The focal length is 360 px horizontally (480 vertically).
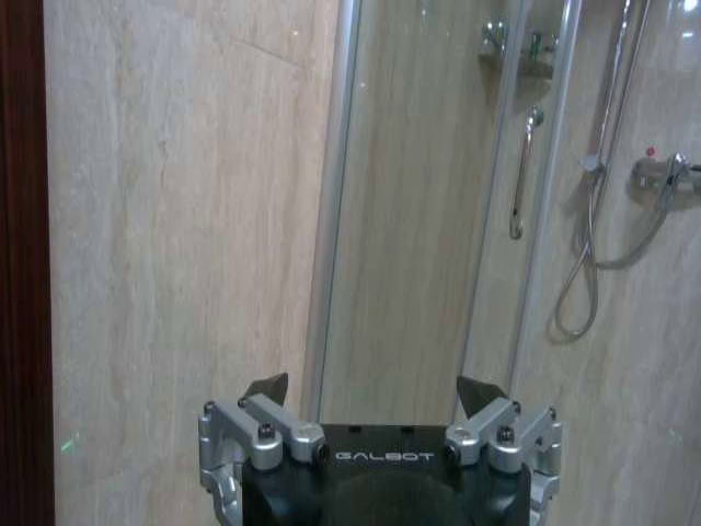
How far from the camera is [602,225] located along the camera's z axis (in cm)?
114.2

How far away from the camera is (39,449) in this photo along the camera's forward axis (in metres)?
0.567

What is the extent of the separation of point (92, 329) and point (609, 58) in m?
1.444

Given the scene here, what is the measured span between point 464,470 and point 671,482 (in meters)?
1.331

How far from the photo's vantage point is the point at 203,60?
0.668 m

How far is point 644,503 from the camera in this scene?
3.578ft

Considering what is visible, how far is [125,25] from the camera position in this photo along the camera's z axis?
57.7 centimetres

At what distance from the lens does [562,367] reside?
1232 millimetres

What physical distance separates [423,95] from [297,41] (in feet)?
0.975

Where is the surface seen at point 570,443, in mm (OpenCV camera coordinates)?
(702, 430, 1172)

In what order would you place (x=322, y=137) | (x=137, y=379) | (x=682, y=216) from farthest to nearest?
(x=682, y=216) → (x=322, y=137) → (x=137, y=379)

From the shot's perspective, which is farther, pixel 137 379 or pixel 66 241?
pixel 137 379

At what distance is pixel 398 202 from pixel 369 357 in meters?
0.274

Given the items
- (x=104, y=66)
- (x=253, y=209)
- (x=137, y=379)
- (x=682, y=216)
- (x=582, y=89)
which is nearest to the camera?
(x=104, y=66)

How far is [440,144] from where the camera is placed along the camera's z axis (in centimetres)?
70.4

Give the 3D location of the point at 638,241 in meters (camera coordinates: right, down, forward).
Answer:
(0.857, -0.060, 1.087)

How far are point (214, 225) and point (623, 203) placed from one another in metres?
1.181

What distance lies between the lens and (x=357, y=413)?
860 millimetres

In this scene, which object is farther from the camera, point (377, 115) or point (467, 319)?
point (377, 115)

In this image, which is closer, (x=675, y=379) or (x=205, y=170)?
(x=205, y=170)

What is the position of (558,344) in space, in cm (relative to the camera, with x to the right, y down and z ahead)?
(70.0, 19.9, 124.0)

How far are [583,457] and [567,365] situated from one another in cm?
23.1

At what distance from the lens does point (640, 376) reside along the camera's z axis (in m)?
1.093
